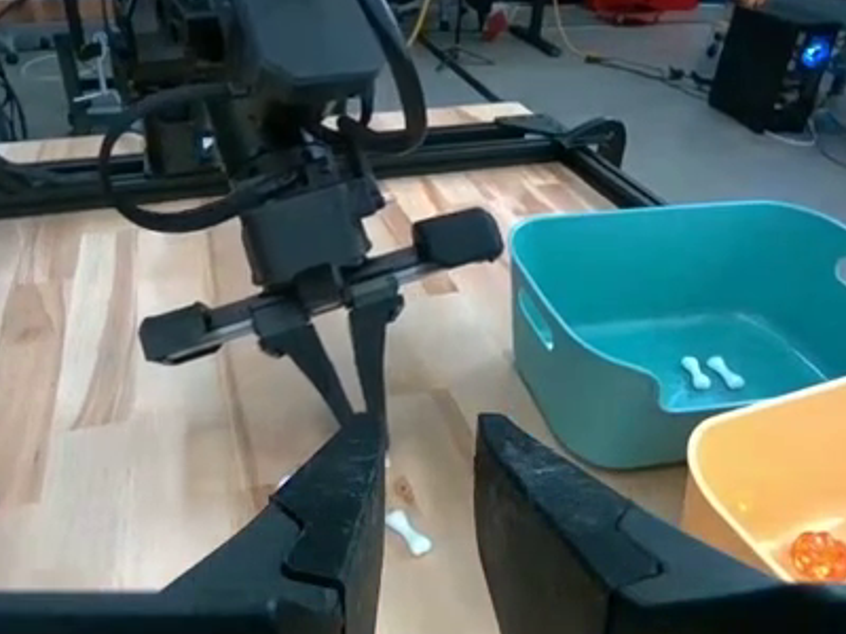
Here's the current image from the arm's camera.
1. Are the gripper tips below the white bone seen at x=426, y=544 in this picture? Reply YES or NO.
NO
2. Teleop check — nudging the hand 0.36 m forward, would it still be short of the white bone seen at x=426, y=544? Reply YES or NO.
NO
